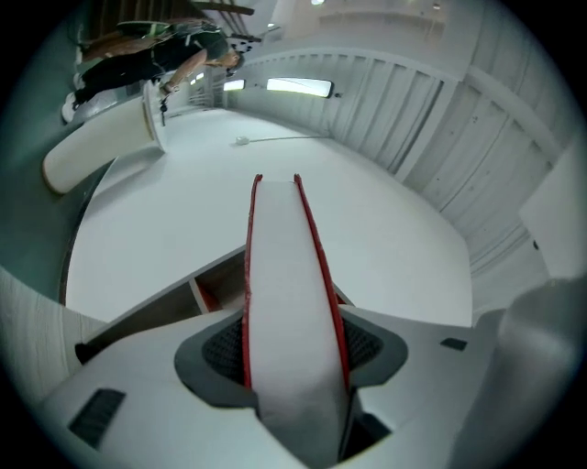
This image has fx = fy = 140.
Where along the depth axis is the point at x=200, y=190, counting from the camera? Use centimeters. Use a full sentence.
The estimated depth of the point at x=200, y=190 from the camera is 58.9 centimeters.
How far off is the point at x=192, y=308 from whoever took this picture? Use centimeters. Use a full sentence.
The camera sees the point at x=192, y=308 at a depth of 29.0 centimeters.
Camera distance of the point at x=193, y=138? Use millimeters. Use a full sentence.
The point at x=193, y=138 is at a depth of 1070 millimeters.
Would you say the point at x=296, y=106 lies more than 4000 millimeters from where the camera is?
No
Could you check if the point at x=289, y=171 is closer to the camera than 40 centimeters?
No
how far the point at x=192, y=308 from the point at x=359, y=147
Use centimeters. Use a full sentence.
The distance from the point at x=192, y=308 to the point at x=359, y=147 is 209.2 centimeters.
